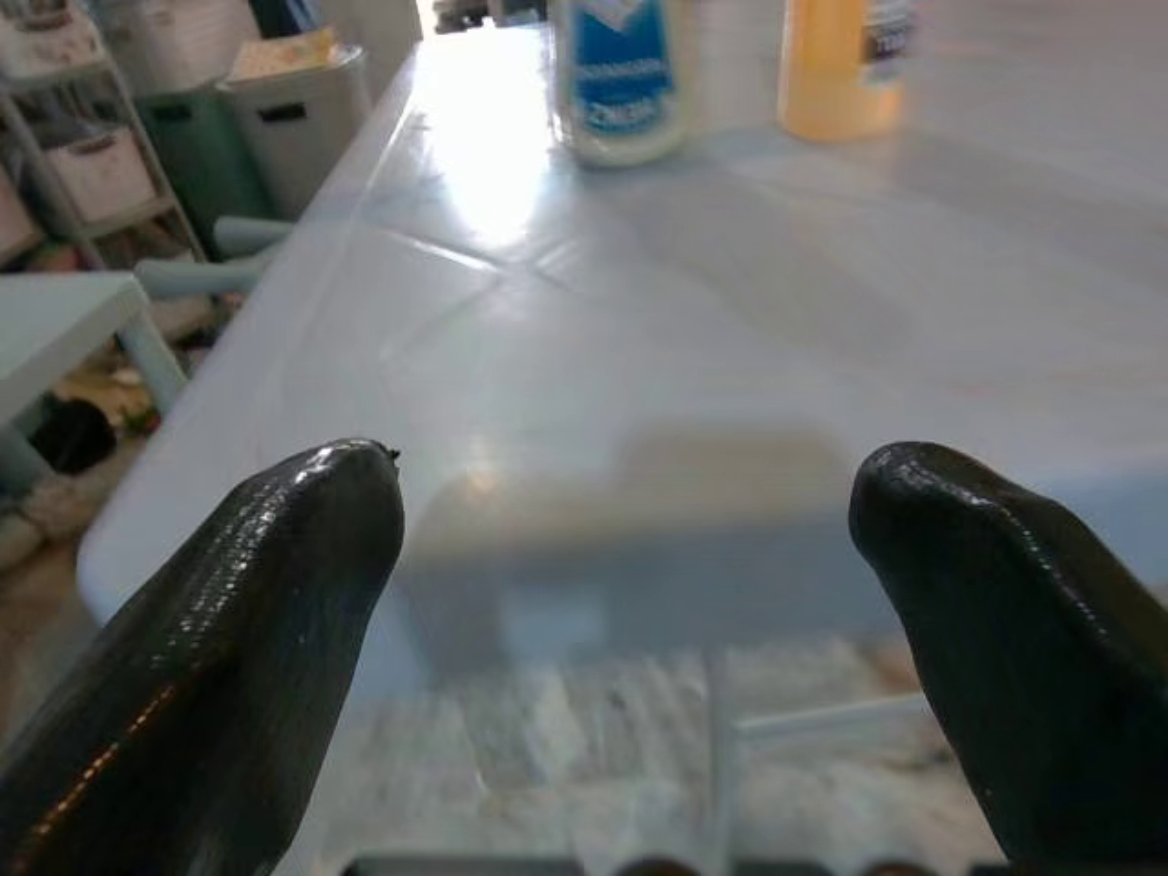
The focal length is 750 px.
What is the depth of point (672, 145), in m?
0.31
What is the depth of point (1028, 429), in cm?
16.5
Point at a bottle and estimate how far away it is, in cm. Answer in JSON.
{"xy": [842, 72], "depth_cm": 29.5}
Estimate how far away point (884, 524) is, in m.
0.10
